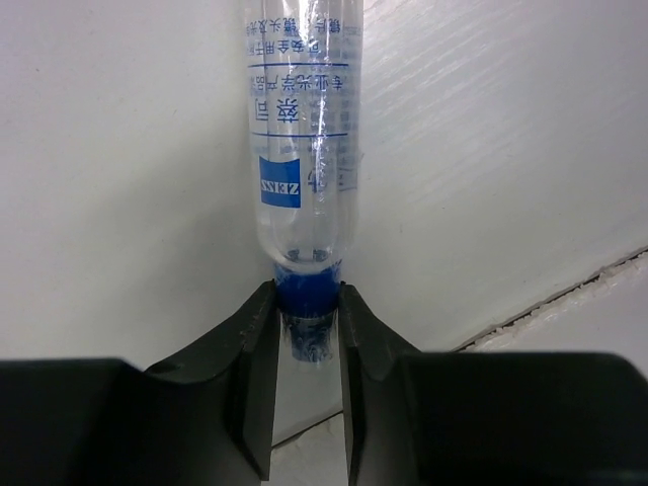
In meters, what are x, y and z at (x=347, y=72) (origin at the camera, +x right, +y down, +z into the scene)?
(0.005, -0.046, 0.107)

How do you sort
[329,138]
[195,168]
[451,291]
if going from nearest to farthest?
1. [329,138]
2. [195,168]
3. [451,291]

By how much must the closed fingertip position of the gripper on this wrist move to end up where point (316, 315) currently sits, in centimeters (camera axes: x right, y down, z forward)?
(0.3, 0.6, -1.6)

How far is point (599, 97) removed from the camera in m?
0.134

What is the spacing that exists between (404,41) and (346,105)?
0.036m

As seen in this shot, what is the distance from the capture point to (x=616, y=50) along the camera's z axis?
0.129 m

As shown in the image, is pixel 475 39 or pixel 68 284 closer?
pixel 475 39

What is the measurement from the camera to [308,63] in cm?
10.1

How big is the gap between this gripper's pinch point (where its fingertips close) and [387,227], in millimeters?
38

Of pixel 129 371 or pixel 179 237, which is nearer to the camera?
pixel 129 371

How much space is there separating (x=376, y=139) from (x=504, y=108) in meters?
0.045

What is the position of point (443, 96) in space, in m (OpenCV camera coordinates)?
(0.039, -0.049, 0.132)

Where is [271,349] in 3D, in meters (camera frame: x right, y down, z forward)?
(-0.016, 0.031, 0.117)

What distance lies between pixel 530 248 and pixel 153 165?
0.465 feet

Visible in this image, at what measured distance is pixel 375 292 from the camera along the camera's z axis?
155 millimetres

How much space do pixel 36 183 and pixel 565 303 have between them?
20.2cm

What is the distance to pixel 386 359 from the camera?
78mm

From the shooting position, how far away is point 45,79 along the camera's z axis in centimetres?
12.4

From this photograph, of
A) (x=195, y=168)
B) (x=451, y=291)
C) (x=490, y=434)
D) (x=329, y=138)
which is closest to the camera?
(x=490, y=434)

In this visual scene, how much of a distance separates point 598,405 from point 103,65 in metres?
0.147

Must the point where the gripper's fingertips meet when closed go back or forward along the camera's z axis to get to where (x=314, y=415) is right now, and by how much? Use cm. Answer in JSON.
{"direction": "forward", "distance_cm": 2.6}

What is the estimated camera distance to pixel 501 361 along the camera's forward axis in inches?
1.31

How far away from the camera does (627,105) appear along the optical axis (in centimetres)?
13.6

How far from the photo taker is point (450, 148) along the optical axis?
138 mm

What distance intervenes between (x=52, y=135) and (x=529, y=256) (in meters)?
0.176

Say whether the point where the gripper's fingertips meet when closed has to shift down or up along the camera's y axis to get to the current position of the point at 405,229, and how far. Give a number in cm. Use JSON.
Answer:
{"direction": "up", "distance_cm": 2.4}
